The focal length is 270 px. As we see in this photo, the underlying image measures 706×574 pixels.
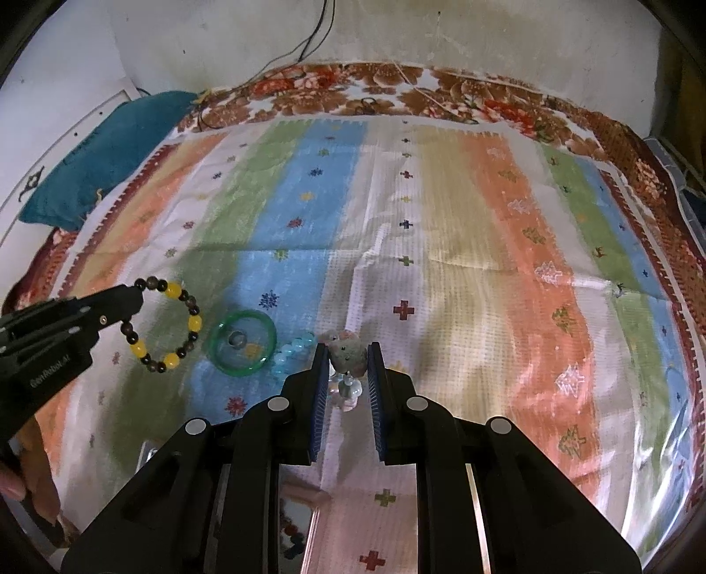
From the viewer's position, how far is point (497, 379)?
212 millimetres

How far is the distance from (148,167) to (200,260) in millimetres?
485

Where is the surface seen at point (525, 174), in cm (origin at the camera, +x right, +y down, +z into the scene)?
(31.5, -20.8, 38.9)

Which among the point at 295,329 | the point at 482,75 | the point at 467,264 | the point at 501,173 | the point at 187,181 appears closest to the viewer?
the point at 295,329

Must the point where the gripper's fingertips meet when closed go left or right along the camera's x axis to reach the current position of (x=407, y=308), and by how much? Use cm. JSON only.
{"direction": "right", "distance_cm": 5.1}

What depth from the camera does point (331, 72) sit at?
0.623m

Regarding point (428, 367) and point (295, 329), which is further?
point (295, 329)

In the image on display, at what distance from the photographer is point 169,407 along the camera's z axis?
0.207 m

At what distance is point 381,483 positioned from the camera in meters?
0.170

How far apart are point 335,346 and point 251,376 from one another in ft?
0.494

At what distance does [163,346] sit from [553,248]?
1.643 feet

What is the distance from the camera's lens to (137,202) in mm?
425

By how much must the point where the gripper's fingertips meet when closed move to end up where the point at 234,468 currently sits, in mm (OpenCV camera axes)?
(-29, 7, -79)

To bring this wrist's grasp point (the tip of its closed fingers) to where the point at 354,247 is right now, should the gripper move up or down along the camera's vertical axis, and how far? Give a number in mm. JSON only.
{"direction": "up", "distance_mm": 82}

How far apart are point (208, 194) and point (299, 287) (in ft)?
0.875

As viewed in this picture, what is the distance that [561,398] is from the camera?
19.1 cm

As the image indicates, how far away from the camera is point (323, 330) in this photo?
0.825 ft

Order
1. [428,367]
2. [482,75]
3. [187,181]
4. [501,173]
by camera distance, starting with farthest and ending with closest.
[482,75] → [187,181] → [501,173] → [428,367]

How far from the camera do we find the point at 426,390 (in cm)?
21.2

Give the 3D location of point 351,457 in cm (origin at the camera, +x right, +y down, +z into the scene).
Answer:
(0.0, 13.4, 18.6)

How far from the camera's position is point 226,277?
0.297 meters

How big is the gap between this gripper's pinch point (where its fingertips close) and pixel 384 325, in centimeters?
12.3

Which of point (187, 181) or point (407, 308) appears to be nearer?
point (407, 308)

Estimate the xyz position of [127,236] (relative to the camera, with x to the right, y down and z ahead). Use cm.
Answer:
(-40.7, -9.5, 36.1)

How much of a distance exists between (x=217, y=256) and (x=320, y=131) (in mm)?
339

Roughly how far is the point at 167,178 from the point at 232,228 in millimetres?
307
